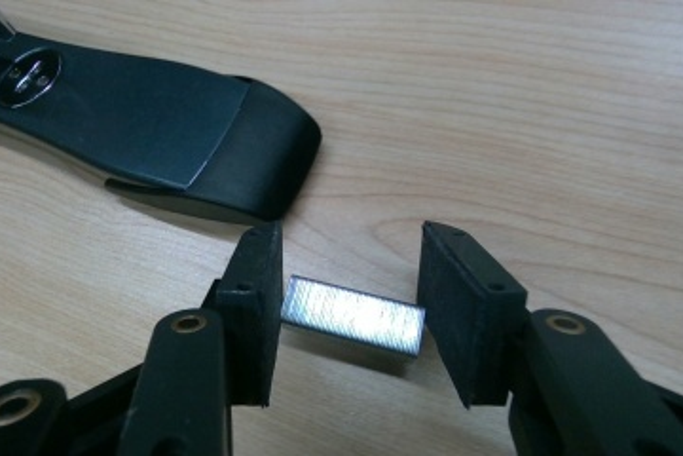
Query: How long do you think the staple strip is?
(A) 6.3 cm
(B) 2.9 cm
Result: B
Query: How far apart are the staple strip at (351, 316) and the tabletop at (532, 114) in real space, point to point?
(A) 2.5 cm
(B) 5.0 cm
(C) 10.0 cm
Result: C
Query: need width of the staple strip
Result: 1.0 cm
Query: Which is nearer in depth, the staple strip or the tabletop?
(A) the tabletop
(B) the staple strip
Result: B
